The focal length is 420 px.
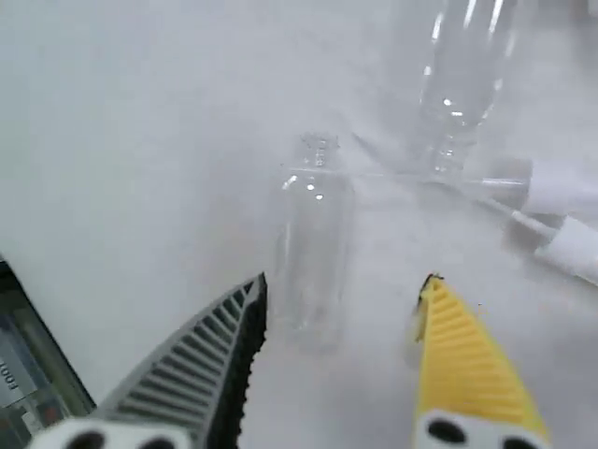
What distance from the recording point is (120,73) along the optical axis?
294mm

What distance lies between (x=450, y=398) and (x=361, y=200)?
0.503 feet

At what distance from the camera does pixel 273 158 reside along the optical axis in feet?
0.824

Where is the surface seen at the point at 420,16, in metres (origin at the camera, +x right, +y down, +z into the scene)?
(0.055, -0.097, 0.194)

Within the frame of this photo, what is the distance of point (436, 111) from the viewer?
20.1 centimetres

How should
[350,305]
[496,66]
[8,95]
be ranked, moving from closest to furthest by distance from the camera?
1. [496,66]
2. [350,305]
3. [8,95]

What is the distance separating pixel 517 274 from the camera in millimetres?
201

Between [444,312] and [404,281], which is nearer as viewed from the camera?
[444,312]

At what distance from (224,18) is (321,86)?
0.240 ft

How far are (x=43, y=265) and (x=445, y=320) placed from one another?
409 mm

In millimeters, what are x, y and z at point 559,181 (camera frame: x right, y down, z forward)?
(112, -20, 184)

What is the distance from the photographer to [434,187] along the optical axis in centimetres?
21.0

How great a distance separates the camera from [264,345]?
0.955 feet

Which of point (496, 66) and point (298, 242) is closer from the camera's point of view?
point (496, 66)

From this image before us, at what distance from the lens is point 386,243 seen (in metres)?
0.229

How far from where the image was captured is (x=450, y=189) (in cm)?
20.6

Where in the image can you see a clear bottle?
(313, 253)

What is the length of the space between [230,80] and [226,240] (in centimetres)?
10.2
